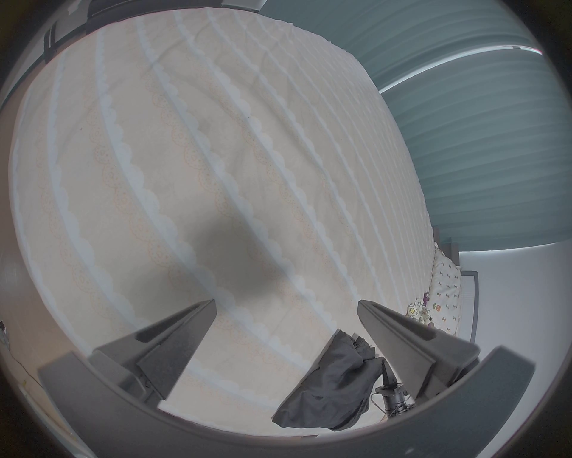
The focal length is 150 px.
How far into the scene is pixel (292, 176), counting from the camera, in metres? Leave out the unit. -> 0.200
distance from camera to pixel (232, 121), in metres? Leave out the unit. -> 0.157
Is pixel (323, 330) nearer to the point the photo was taken from than pixel (289, 289)? Answer yes or no. -> No
Tell me whether pixel (381, 128) is closer to the camera than pixel (254, 284). Answer yes or no. -> No
depth from camera for pixel (281, 107)
In metres, please. Leave out the unit. -> 0.202
Any idea how far pixel (289, 289) is from pixel (232, 121), in metres? Leave out the unit. -> 0.216
Estimate the distance that separates pixel (254, 284) and pixel (381, 128). In metres, please. Leave out the unit. -> 0.701
